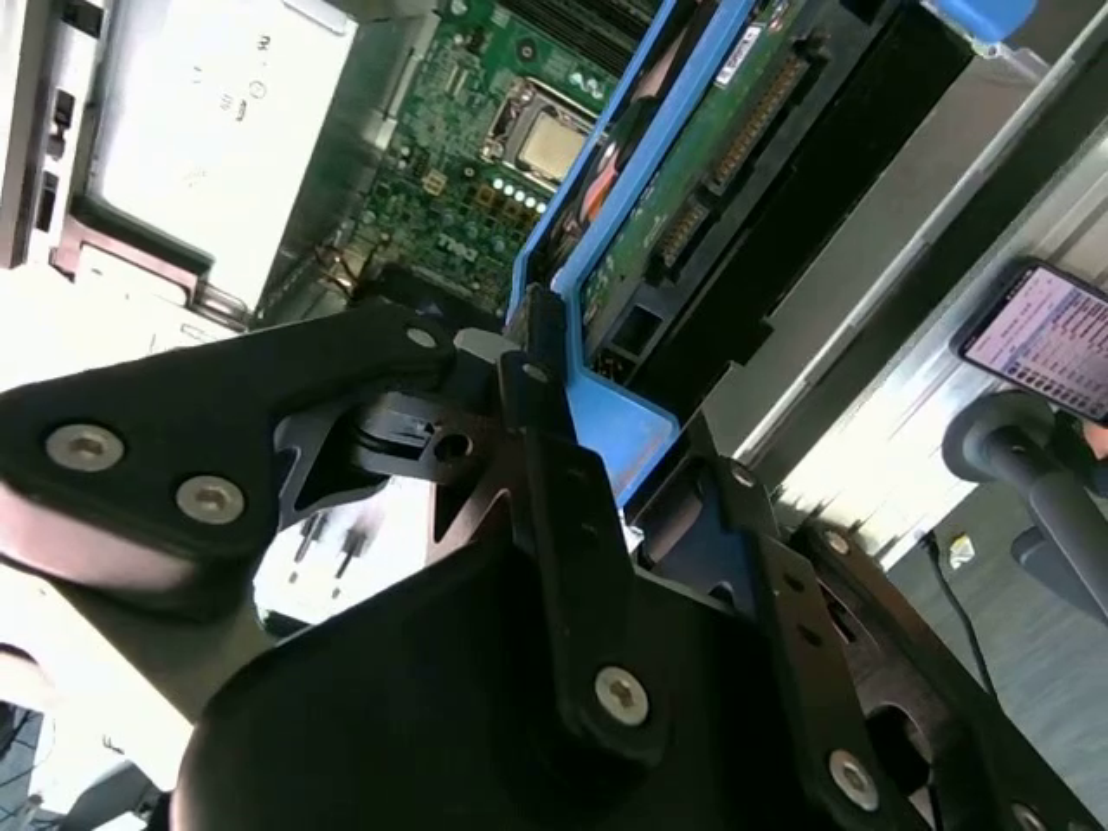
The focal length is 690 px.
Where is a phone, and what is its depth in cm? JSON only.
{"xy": [1041, 336], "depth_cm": 47.1}
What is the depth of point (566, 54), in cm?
38.1
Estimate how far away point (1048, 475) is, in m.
0.472
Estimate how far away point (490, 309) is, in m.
0.459
